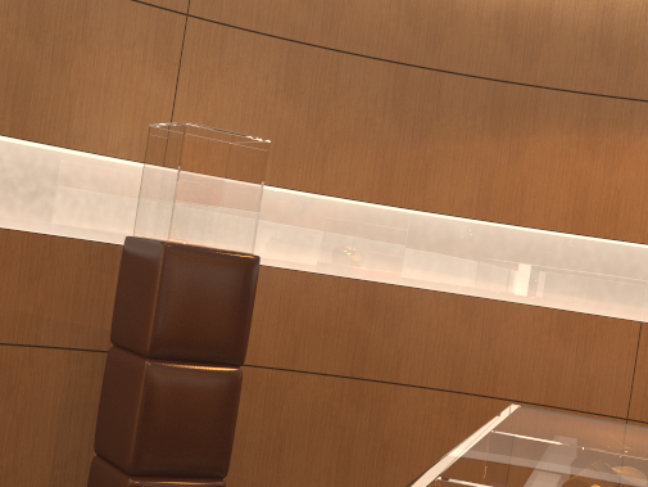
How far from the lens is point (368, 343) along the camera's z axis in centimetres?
596

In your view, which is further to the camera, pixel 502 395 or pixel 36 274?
pixel 502 395

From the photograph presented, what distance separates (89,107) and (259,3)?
1031 mm

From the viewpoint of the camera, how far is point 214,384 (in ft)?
15.9

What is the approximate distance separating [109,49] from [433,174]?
1.76 meters

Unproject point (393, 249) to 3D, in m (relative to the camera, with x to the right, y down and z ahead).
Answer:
(0.37, 0.03, 5.97)

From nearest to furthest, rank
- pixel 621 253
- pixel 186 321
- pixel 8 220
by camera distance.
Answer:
1. pixel 186 321
2. pixel 8 220
3. pixel 621 253

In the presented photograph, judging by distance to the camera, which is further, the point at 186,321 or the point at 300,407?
the point at 300,407

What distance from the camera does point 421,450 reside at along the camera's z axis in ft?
19.6

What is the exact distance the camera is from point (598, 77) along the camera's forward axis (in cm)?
595

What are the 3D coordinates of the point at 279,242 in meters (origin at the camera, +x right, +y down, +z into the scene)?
(-0.23, -0.01, 5.85)

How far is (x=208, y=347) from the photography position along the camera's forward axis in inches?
190

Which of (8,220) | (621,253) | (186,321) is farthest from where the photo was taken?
(621,253)

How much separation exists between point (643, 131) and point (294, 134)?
5.99ft

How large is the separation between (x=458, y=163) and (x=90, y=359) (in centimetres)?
213

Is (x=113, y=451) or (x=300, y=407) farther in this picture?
(x=300, y=407)

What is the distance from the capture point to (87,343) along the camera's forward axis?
546 cm

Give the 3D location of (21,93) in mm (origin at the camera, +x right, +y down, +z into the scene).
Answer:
(-1340, -665, 5175)

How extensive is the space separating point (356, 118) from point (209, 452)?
6.50 feet

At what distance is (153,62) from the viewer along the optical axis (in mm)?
5538

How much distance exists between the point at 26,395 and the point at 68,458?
382 mm

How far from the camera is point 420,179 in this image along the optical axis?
5.98 meters

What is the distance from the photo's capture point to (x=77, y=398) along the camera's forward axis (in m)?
5.45
